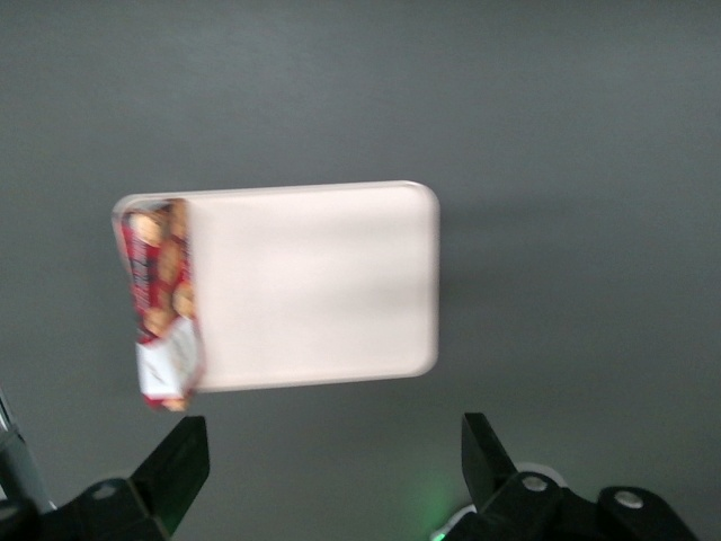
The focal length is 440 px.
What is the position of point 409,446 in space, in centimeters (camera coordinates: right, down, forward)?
(6.0, 22.1, 56.6)

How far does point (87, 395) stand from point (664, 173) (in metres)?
0.69

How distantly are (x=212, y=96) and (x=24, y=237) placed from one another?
0.800 feet

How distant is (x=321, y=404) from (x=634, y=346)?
0.39 m

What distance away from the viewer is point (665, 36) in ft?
1.36

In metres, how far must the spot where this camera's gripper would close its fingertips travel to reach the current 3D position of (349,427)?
0.41

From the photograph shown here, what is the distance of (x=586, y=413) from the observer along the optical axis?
0.56 m

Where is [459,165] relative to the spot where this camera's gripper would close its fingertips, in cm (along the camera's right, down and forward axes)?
(11.0, -16.6, 28.3)

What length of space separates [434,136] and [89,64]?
327 mm

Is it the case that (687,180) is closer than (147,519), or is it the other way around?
(147,519)

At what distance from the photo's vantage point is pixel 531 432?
56.6 centimetres

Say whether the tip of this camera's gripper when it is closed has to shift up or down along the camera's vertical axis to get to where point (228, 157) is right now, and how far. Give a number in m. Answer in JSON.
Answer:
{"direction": "up", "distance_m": 0.170}

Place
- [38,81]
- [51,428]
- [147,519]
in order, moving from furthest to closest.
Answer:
[51,428] → [38,81] → [147,519]

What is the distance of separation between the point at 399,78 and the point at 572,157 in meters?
0.20

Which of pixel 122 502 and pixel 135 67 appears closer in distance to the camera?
pixel 122 502

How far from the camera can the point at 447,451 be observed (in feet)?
1.87

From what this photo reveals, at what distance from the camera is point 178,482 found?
127 mm

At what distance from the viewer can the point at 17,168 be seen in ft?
1.38

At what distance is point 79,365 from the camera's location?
1.629ft

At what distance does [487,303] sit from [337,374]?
194 mm

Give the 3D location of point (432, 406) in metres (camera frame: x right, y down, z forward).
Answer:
(0.086, 0.163, 0.547)

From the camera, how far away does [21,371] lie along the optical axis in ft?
1.62

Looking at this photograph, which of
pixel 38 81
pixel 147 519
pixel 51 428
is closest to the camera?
pixel 147 519

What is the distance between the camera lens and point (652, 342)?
53.0 centimetres

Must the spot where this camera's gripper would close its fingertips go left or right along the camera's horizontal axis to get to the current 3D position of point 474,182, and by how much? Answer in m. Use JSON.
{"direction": "right", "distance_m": 0.127}

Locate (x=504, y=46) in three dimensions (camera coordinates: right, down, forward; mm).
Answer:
(133, -217, 411)

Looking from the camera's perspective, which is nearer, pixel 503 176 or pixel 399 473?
pixel 503 176
